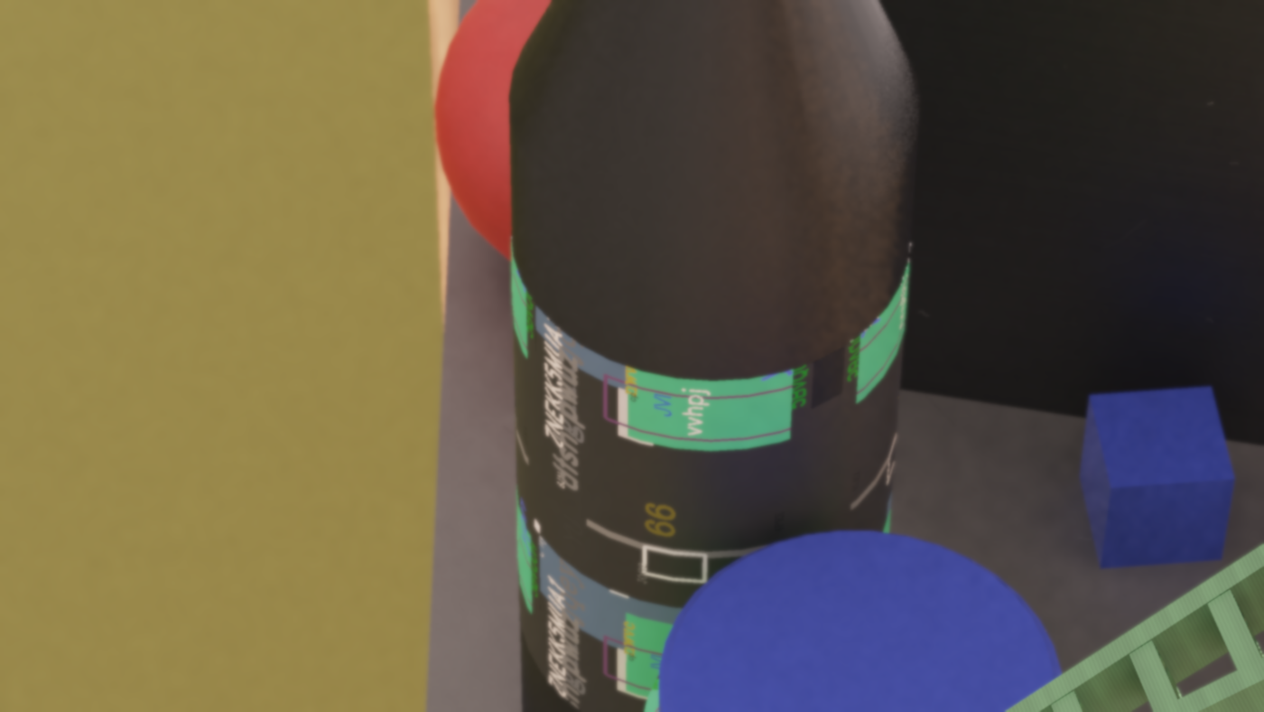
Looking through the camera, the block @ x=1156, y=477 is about 949 millimetres away.
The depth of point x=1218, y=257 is 951 millimetres.
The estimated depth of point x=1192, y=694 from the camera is 509 millimetres.
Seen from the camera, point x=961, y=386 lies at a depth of 998 millimetres.
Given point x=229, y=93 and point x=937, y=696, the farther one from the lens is point x=229, y=93.
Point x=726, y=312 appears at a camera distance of 788 millimetres.
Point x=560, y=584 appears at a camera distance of 865 millimetres.
